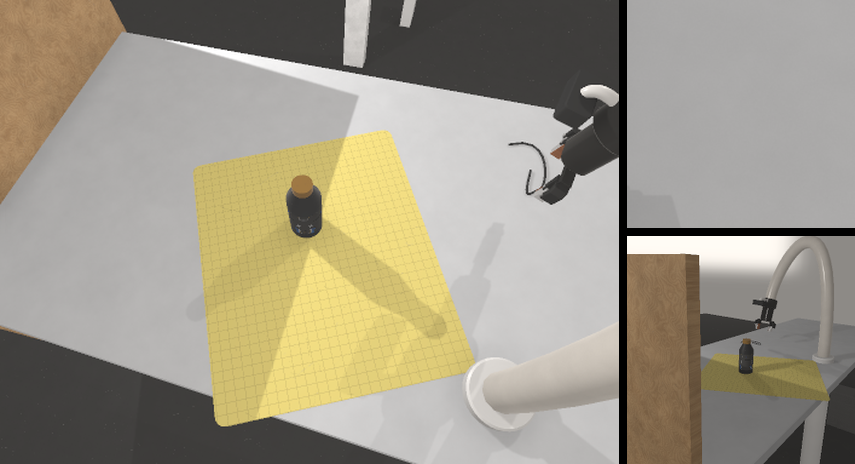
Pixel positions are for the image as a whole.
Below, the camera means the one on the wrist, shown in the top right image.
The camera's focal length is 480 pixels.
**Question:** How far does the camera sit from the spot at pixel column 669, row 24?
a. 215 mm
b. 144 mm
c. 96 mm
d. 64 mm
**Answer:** a.

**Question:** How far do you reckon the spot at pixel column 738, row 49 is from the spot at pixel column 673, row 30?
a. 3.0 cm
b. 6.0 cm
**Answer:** a.

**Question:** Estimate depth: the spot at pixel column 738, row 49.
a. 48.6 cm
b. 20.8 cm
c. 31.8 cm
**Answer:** b.

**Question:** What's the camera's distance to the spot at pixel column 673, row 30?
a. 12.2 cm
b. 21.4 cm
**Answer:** b.

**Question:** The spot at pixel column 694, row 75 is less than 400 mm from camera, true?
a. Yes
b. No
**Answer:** a.

